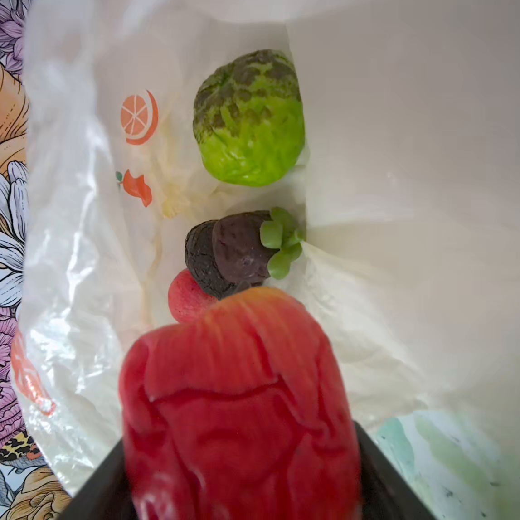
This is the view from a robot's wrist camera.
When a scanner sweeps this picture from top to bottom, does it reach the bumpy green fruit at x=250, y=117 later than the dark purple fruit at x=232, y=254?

No.

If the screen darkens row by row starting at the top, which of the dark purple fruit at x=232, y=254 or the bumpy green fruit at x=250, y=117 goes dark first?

The bumpy green fruit.

